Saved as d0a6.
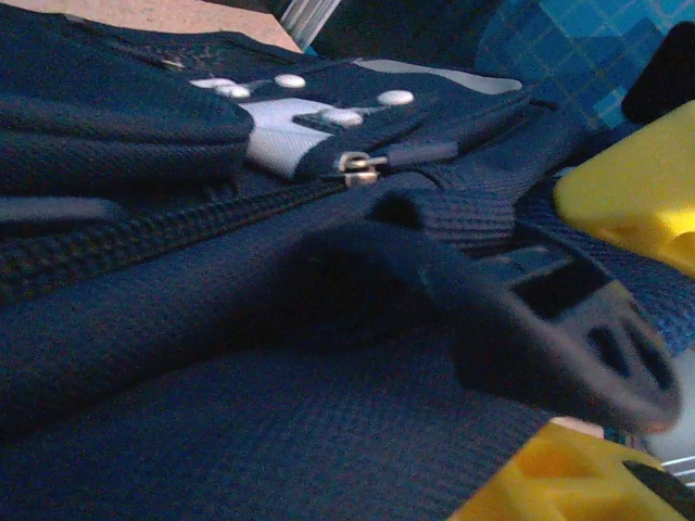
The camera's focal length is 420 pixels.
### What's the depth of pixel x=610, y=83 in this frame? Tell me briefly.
The z-distance from the camera to pixel x=610, y=83 is 46.5 centimetres.

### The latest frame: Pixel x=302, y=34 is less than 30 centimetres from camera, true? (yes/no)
no

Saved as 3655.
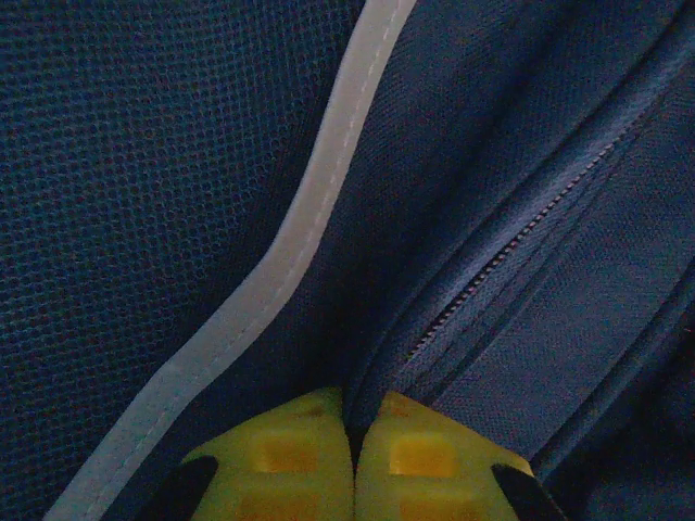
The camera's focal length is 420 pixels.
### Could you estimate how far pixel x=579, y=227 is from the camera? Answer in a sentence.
As far as I can tell, pixel x=579, y=227 is 11.4 centimetres from the camera.

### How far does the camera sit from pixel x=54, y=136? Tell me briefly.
Looking through the camera, pixel x=54, y=136 is about 7.9 centimetres away.

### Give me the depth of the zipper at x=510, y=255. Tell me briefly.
The zipper at x=510, y=255 sits 7.6 centimetres from the camera.

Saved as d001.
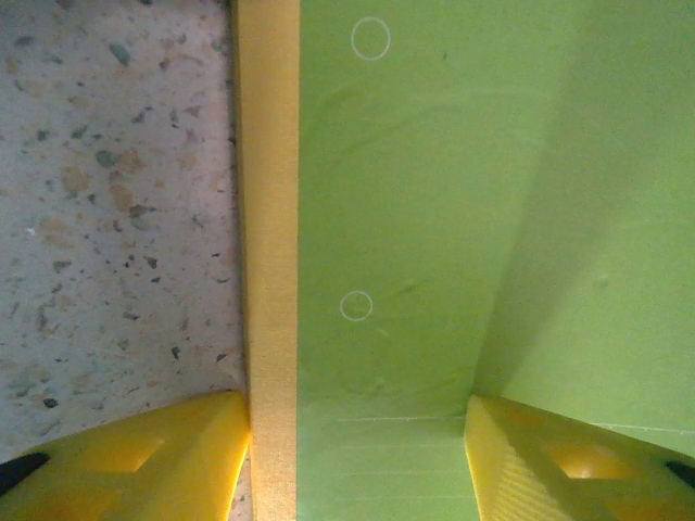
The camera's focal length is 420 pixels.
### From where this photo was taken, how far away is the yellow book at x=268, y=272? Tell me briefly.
The depth of the yellow book at x=268, y=272 is 7.8 centimetres.

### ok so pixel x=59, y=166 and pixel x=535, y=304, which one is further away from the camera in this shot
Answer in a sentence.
Comparing pixel x=59, y=166 with pixel x=535, y=304, the object at greater depth is pixel x=535, y=304.

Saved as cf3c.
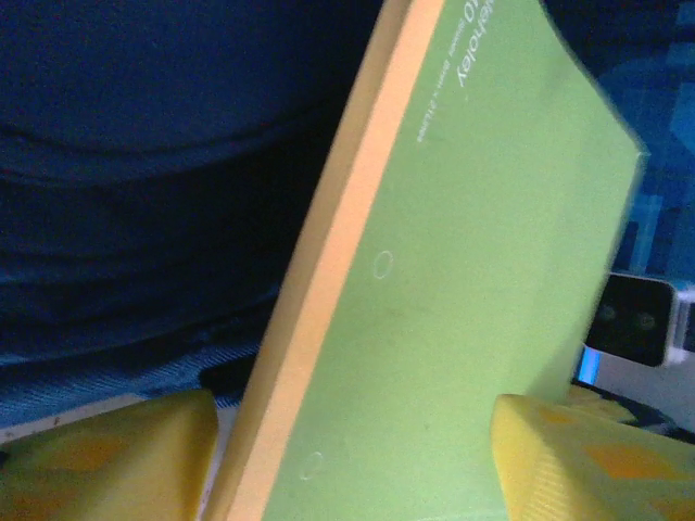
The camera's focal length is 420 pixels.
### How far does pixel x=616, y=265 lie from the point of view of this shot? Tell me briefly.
Pixel x=616, y=265 appears at a camera distance of 52.2 centimetres.

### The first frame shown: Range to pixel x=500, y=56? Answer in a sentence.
From where the picture was taken, pixel x=500, y=56 is about 51.0 centimetres away.

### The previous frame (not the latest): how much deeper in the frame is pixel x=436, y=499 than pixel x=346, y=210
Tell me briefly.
The extra depth of pixel x=436, y=499 over pixel x=346, y=210 is 2.7 centimetres.

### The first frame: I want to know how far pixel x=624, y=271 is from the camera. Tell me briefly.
Pixel x=624, y=271 appears at a camera distance of 10.0 centimetres.

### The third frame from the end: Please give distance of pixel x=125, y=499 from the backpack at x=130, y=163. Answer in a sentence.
Between pixel x=125, y=499 and the backpack at x=130, y=163, the distance is 6.5 centimetres.

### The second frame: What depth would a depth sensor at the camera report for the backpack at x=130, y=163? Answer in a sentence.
From where the picture was taken, the backpack at x=130, y=163 is about 8.2 centimetres away.

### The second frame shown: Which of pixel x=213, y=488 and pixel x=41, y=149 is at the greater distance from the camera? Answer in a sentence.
Seen from the camera, of pixel x=213, y=488 and pixel x=41, y=149 the further one is pixel x=41, y=149.

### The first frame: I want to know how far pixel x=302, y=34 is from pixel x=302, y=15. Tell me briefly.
distance from pixel x=302, y=34 to pixel x=302, y=15 is roughly 2.3 centimetres

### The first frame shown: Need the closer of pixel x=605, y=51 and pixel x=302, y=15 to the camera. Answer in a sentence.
Looking at pixel x=605, y=51 and pixel x=302, y=15, what sits nearer the lens is pixel x=605, y=51.

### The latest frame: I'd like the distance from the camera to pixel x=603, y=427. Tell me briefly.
The range from the camera to pixel x=603, y=427 is 7.3 centimetres.

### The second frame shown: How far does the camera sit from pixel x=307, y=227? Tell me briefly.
The depth of pixel x=307, y=227 is 8.4 centimetres.

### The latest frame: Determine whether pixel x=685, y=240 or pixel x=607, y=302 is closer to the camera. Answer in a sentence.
Comparing pixel x=685, y=240 and pixel x=607, y=302, the smaller distance from the camera belongs to pixel x=607, y=302.

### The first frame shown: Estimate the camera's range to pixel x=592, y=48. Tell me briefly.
The distance from the camera to pixel x=592, y=48 is 46.4 centimetres.

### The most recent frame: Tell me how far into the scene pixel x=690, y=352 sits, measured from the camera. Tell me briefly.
Along the camera's viewing axis, pixel x=690, y=352 is 19.0 centimetres out.

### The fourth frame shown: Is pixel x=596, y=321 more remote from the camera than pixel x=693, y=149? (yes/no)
no

